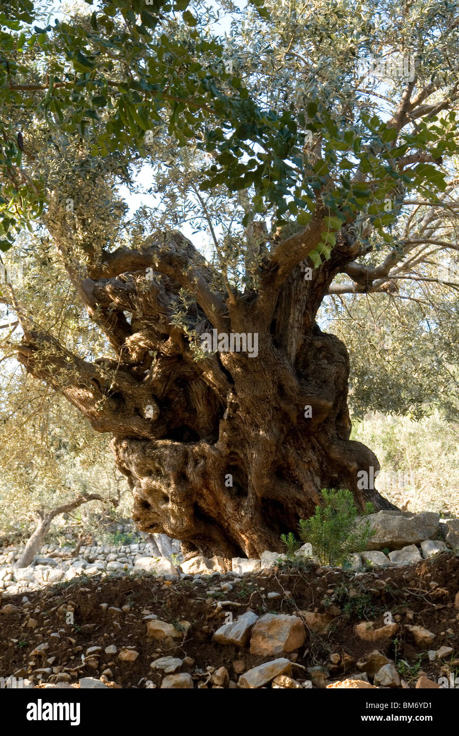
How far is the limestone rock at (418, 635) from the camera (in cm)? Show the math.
Edge pixels: (405, 625), (433, 641)
Real span ≈ 19.5 cm
Apparent span = sqrt((433 - 405)^2 + (641 - 625)^2) = 32 px
Focal length ≈ 620 px
Depth = focal length * real span / apparent span = 620 * 19.5 / 32 = 377.8 cm
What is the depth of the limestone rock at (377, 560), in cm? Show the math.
Edge pixels: (361, 557), (389, 560)
Real span ≈ 27.8 cm
Apparent span = sqrt((389 - 361)^2 + (560 - 557)^2) = 28 px
Depth = focal length * real span / apparent span = 620 * 27.8 / 28 = 615.6 cm
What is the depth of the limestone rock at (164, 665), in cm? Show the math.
Edge pixels: (152, 661), (180, 668)
Real span ≈ 17.1 cm
Apparent span = sqrt((180 - 152)^2 + (668 - 661)^2) = 29 px
Depth = focal length * real span / apparent span = 620 * 17.1 / 29 = 365.6 cm
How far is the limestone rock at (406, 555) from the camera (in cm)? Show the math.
Edge pixels: (390, 562), (419, 551)
Real span ≈ 31.6 cm
Apparent span = sqrt((419 - 390)^2 + (562 - 551)^2) = 31 px
Depth = focal length * real span / apparent span = 620 * 31.6 / 31 = 632.0 cm
